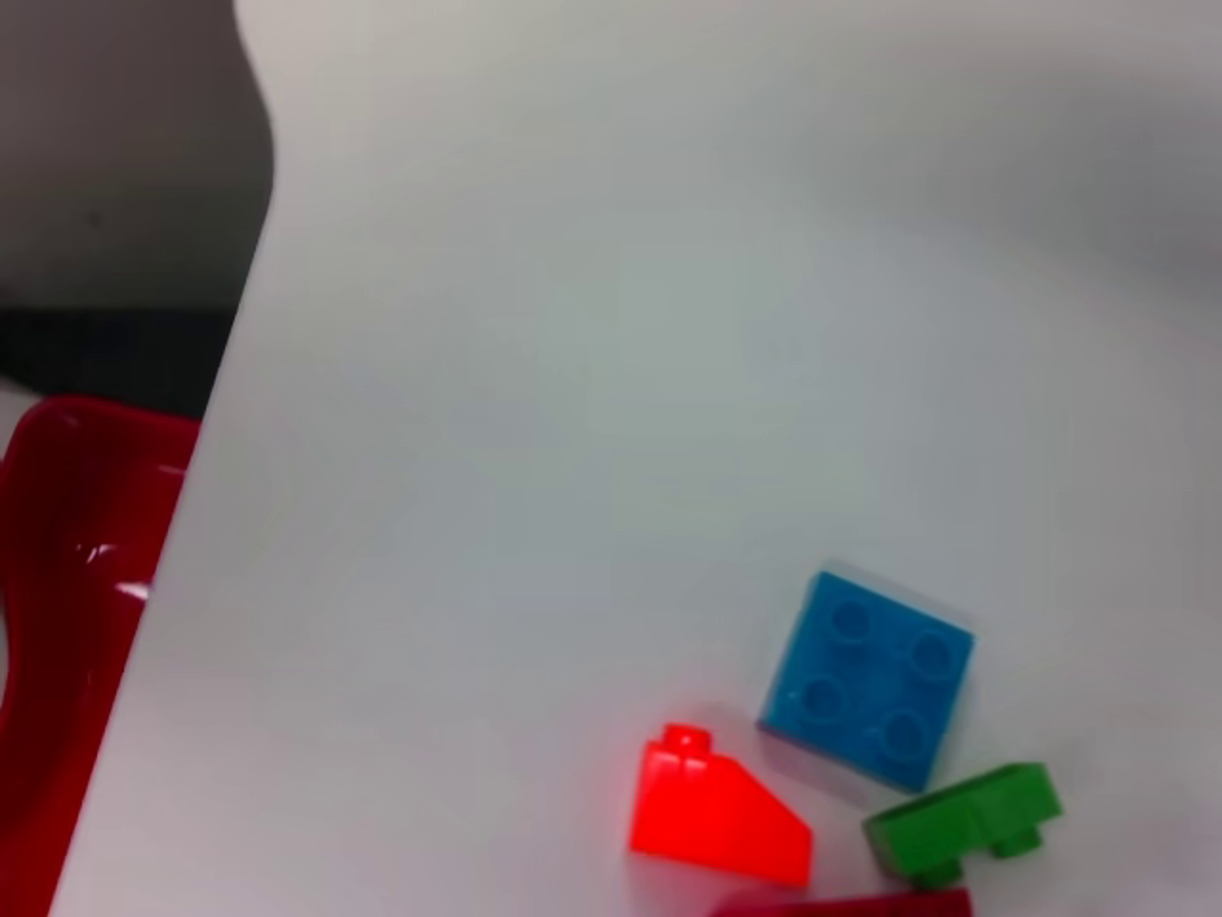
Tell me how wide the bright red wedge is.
18mm

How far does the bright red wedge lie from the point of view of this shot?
202mm

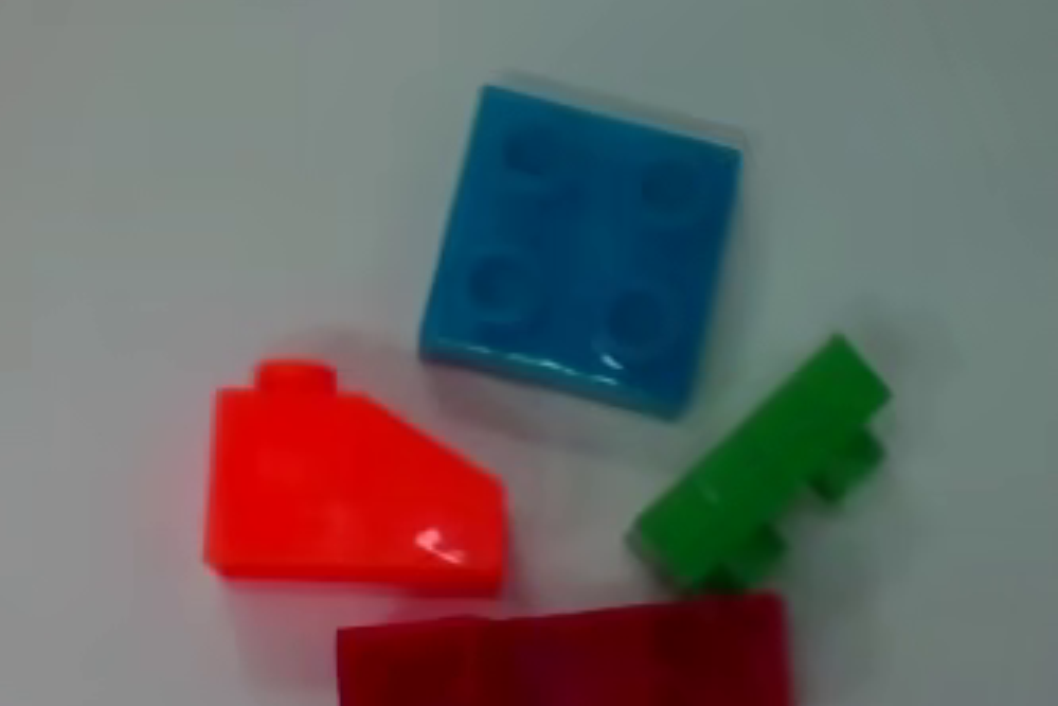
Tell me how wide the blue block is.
32mm

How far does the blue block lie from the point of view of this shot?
216mm

